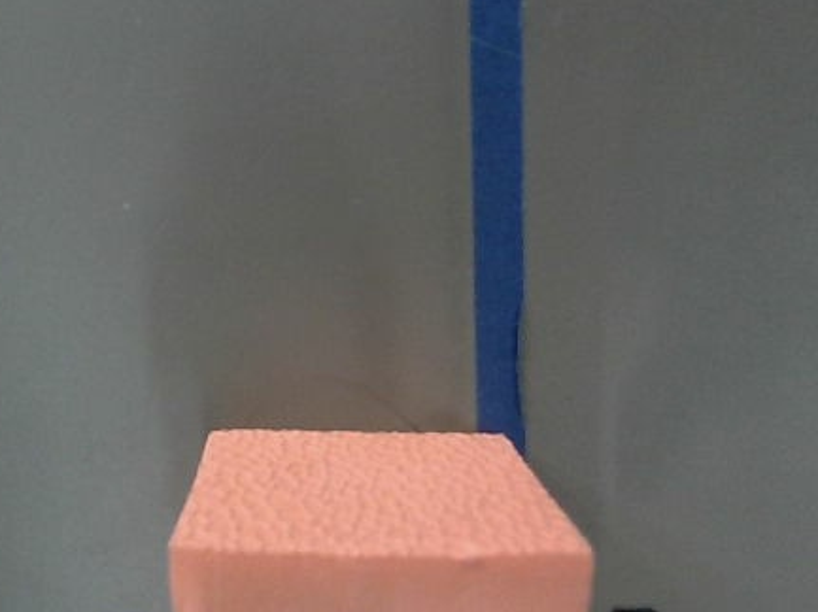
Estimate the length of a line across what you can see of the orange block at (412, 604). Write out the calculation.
Physical size ≈ 5.8 cm
Opposite edges: (174, 604), (588, 604)
Size in pixels = 588 − 174 = 414 px
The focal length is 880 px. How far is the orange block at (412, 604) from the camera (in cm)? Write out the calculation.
Depth = focal length × physical size / size in pixels = 880 × 5.8 / 414 = 12.3 cm
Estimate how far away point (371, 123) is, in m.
0.170
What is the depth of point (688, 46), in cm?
16.9
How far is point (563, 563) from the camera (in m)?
0.124
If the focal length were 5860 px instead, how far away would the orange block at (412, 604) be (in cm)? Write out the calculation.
Depth = focal length × physical size / size in pixels = 5860 × 5.8 / 414 = 82.1 cm
